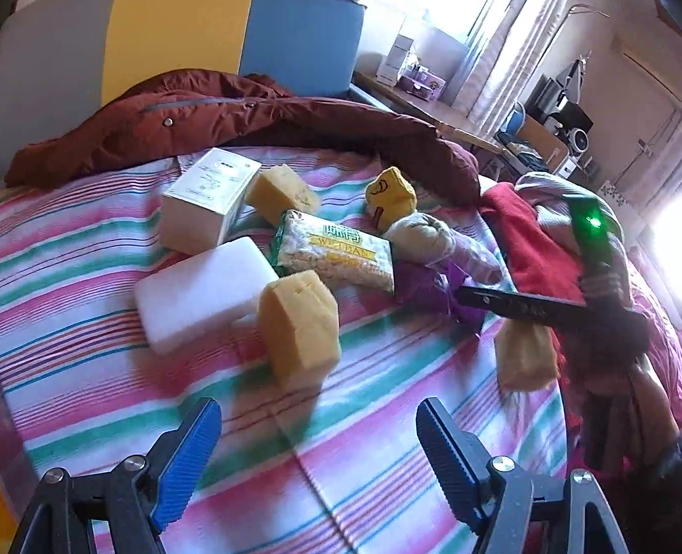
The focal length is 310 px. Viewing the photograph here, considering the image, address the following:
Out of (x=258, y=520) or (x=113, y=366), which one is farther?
(x=113, y=366)

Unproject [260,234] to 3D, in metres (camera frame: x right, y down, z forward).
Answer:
(-0.073, -0.040, 0.272)

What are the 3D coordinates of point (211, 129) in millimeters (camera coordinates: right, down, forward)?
(-152, -185, 319)

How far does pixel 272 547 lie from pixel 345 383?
123mm

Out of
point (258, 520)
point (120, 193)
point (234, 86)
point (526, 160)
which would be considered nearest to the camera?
point (258, 520)

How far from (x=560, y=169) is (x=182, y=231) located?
7.783 feet

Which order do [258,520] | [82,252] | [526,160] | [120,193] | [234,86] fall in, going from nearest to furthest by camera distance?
[258,520] → [82,252] → [120,193] → [234,86] → [526,160]

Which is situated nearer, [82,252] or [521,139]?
[82,252]

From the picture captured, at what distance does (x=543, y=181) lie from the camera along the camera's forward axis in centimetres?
46.1

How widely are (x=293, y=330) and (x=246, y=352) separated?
63mm

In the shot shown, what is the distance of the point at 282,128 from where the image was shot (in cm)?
39.3

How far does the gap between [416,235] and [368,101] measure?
0.776m

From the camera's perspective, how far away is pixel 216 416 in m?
0.104

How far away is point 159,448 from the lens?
70mm

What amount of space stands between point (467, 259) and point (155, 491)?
0.349 m

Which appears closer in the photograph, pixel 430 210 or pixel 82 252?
pixel 82 252

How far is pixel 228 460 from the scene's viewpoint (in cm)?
14.5

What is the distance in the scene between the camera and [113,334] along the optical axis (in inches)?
6.53

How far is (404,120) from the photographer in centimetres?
42.1

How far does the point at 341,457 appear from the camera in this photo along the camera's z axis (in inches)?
6.67

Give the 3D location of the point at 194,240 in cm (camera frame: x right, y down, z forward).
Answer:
(-11.0, -3.0, 21.3)

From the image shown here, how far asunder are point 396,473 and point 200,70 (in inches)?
22.83

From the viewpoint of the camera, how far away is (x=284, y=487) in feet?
0.474
